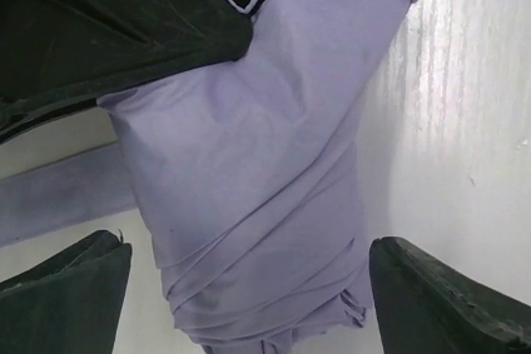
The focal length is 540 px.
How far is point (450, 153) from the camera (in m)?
0.21
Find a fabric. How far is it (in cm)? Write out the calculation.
Position in the image: (234, 130)
Edge pixels: (110, 112), (354, 146)
Size in the image = sqrt((354 - 110)^2 + (146 - 112)^2) = 246 px
Real size ≈ 7.6 cm
Depth = focal length * real size / size in the image = 540 * 7.6 / 246 = 16.7 cm
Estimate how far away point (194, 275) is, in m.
0.17
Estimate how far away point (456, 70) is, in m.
0.21
